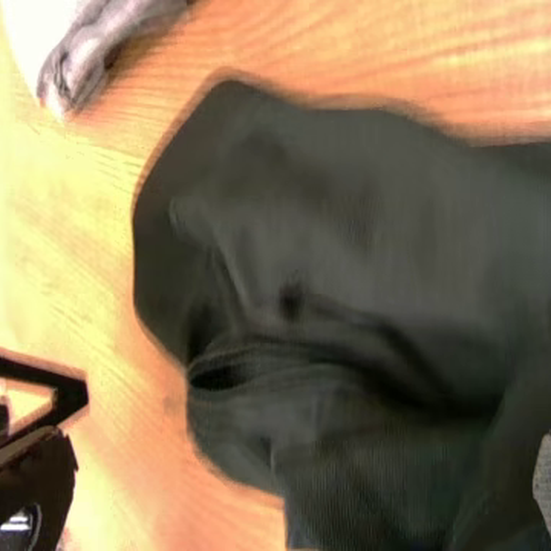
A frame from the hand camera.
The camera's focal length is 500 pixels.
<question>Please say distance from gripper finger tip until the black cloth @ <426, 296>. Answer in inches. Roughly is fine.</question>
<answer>about 4 in</answer>
